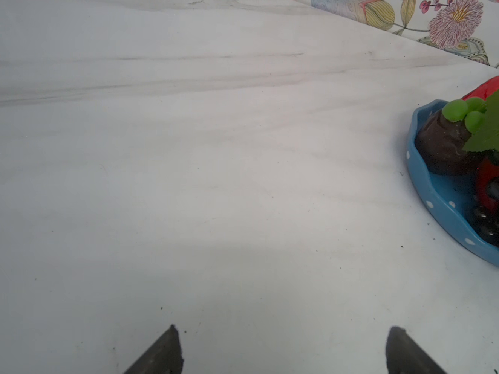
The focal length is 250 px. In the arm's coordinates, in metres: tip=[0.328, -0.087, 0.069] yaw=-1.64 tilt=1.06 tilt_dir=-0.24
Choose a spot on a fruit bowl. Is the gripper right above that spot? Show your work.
Fruit bowl: pixel (453, 209)
Spot straight below the gripper: (254, 352)
Gap right in the picture ≈ 0.158 m
Gap up in the picture ≈ 0.098 m
Picture right, in the arm's axes = (cos(yaw), sin(yaw)) = (cos(-1.64), sin(-1.64)) = (-0.069, -0.998)
Picture up, in the arm's axes = (-sin(yaw), cos(yaw)) = (0.998, -0.069)
Move = gap right · picture right + gap up · picture up = 0.158 · (-0.069, -0.998) + 0.098 · (0.998, -0.069) = (0.087, -0.164) m
Target = tip + move = (0.328, -0.087) + (0.087, -0.164) = (0.415, -0.251) m
Distance to move = √(0.087² + (-0.164)²) = 0.186 m
Lined up (within 0.02 m)? 0.186 ≥ 0.02, so no
